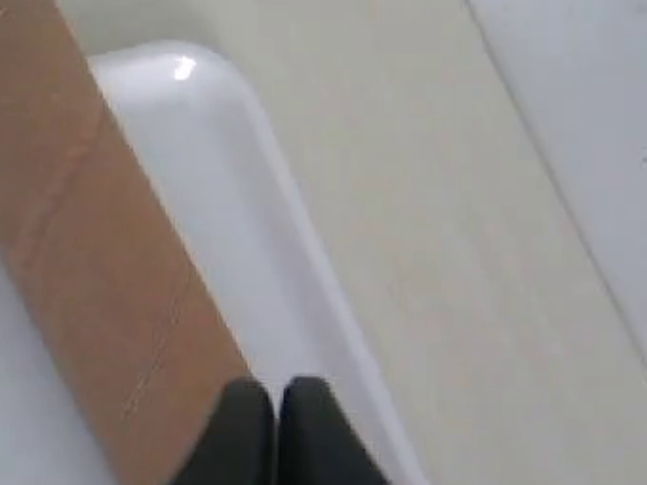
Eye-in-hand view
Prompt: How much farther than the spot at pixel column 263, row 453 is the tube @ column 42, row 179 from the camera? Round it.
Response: 15 cm.

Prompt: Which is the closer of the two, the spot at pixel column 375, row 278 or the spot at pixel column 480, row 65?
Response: The spot at pixel column 375, row 278.

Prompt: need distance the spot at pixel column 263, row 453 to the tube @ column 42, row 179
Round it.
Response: 17 cm.

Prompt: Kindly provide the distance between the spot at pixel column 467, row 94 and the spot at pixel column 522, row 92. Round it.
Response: 3 cm.

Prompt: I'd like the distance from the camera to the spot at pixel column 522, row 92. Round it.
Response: 43 cm.

